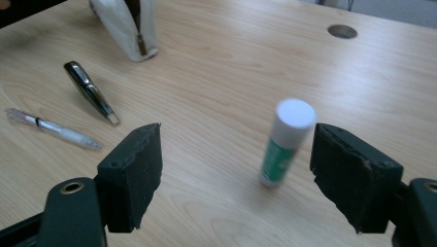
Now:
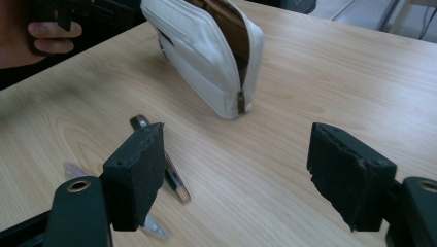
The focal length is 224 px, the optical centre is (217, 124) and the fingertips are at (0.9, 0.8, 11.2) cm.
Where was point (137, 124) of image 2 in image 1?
[71, 67]
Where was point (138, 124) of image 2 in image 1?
[71, 67]
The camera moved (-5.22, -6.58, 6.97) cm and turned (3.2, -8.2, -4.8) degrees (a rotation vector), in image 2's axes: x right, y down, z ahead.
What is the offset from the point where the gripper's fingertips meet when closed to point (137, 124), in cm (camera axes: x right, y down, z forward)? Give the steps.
Same point in image 1: (71, 67)
Lens distortion: small
Without the rotation = (71, 67) rotated by (-3.2, 8.2, 4.8) degrees = (119, 74)
Parallax in y = 74 − 124 = -50 px
Pixels from centre = 74 − 124 = -50 px
Depth = (focal length × move down − pixels from centre × move ahead) ÷ parallax = (224 × (-6.58) − (-50) × 6.97) ÷ (-50) = (-1473.92 − (-348.5)) ÷ (-50) = -1125.42 ÷ (-50) = 22.5 cm
Right of the camera = (x − centre x) × depth ÷ focal length = (137 − 217) × 22.5 ÷ 224 = -8.0 cm
Down from the camera = (y − centre y) × depth ÷ focal length = (124 − 124) × 22.5 ÷ 224 = 0.0 cm
Offset = (right, down, depth) − fingertips = (-8.0, 0.0, 22.5) − (0.9, 0.8, 11.2) = (-8.9, -0.8, 11.3) cm
Would closing now pinch that exact spot? no
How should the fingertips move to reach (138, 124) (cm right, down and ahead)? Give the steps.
Same point in image 1: (71, 67)
Lens distortion: small
Without the rotation = (71, 67) rotated by (-3.2, 8.2, 4.8) degrees = (119, 74)
Parallax in y = 74 − 124 = -50 px
Pixels from centre = 74 − 124 = -50 px
Depth = (focal length × move down − pixels from centre × move ahead) ÷ parallax = (224 × (-6.58) − (-50) × 6.97) ÷ (-50) = (-1473.92 − (-348.5)) ÷ (-50) = -1125.42 ÷ (-50) = 22.5 cm
Right of the camera = (x − centre x) × depth ÷ focal length = (138 − 217) × 22.5 ÷ 224 = -7.9 cm
Down from the camera = (y − centre y) × depth ÷ focal length = (124 − 124) × 22.5 ÷ 224 = 0.0 cm
Offset = (right, down, depth) − fingertips = (-7.9, 0.0, 22.5) − (0.9, 0.8, 11.2) = (-8.8, -0.8, 11.3) cm
Would closing now pinch that exact spot? no
